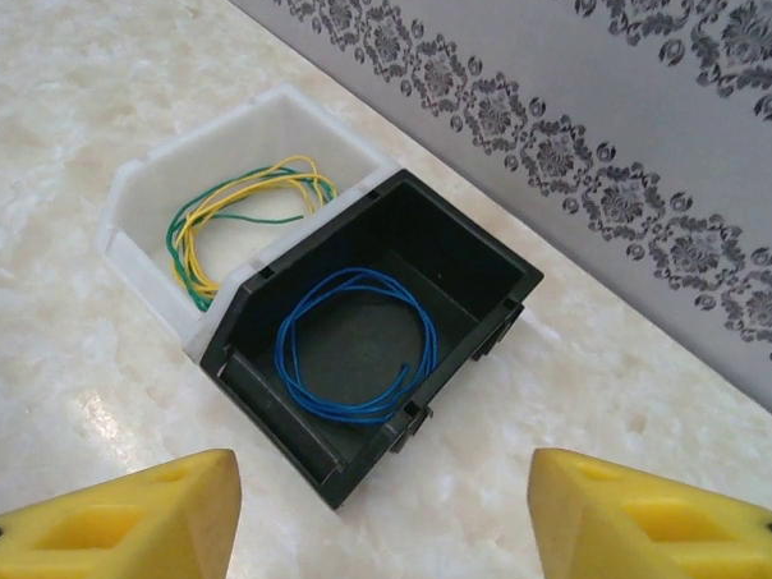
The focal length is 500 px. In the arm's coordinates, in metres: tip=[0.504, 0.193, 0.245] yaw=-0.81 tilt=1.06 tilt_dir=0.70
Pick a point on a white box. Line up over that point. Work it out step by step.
White box: pixel (141, 191)
Going straight down, the gripper lands at: (338, 577)
Error right in the picture ≈ -0.143 m
Error up in the picture ≈ 0.217 m
Picture right, in the arm's axes = (cos(yaw), sin(yaw)) = (cos(-0.81), sin(-0.81)) = (0.689, -0.724)
Picture up, in the arm's axes = (-sin(yaw), cos(yaw)) = (0.724, 0.689)
Move = error right · picture right + error up · picture up = -0.143 · (0.689, -0.724) + 0.217 · (0.724, 0.689) = (0.059, 0.253) m
New position = tip + move = (0.504, 0.193) + (0.059, 0.253) = (0.563, 0.446) m
Length of the move = √(0.059² + 0.253²) = 0.260 m
Lined up to begin with (within 0.02 m)? 0.260 ≥ 0.02, so no
